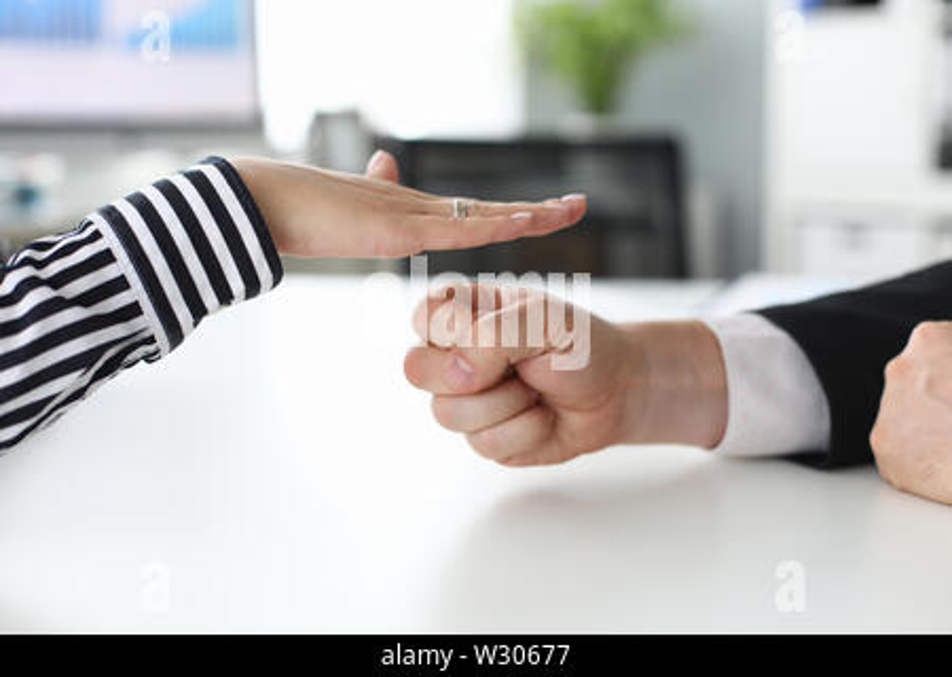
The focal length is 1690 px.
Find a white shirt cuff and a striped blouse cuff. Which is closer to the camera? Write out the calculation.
White shirt cuff: at (769, 392), depth ≈ 95.0 cm
Striped blouse cuff: at (191, 248), depth ≈ 82.1 cm
Depths: 82.1 < 95.0
Answer: striped blouse cuff
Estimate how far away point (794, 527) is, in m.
0.83
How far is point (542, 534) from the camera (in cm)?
82.3
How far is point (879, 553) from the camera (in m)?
0.80
